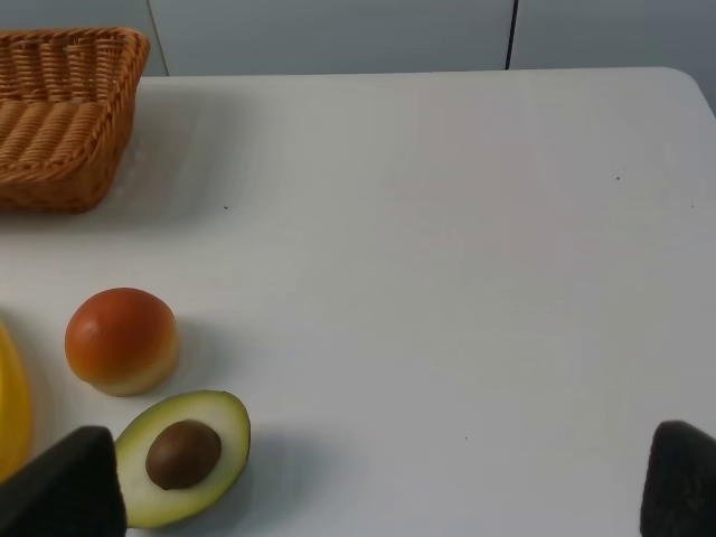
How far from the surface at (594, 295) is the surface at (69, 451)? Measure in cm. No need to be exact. 41 centimetres
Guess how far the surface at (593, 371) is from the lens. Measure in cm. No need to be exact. 43 centimetres
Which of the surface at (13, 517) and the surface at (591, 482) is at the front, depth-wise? The surface at (13, 517)
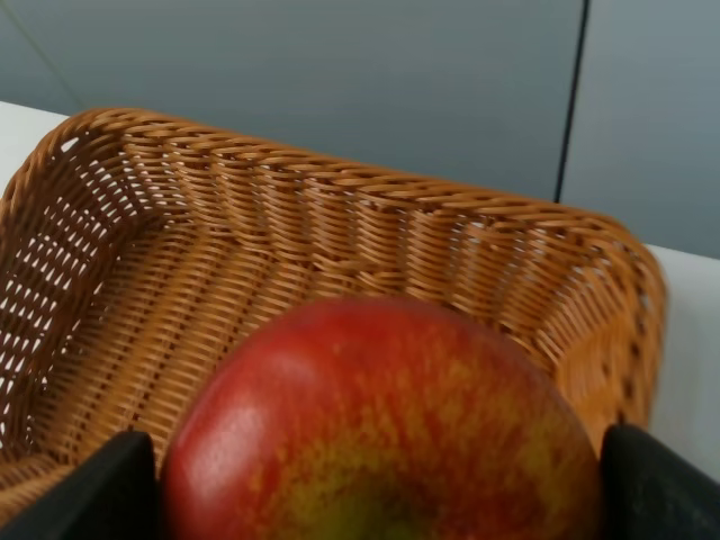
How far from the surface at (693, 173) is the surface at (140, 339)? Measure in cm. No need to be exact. 38 centimetres
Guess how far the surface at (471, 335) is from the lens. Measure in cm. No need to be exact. 10 centimetres
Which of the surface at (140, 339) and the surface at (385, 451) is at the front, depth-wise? The surface at (385, 451)
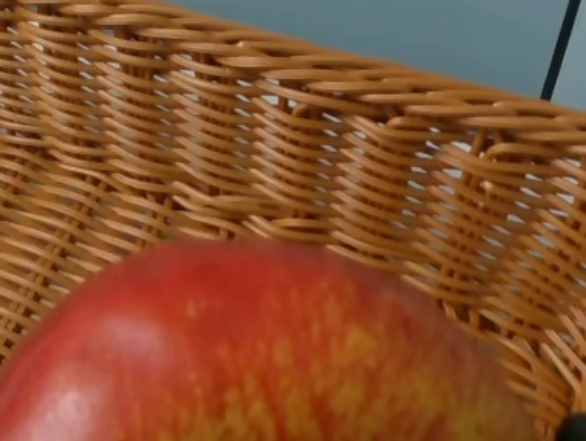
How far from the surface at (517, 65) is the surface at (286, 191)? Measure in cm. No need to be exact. 26 centimetres
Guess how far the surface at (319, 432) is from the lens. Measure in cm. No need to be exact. 10 centimetres
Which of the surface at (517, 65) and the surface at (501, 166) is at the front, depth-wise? The surface at (501, 166)
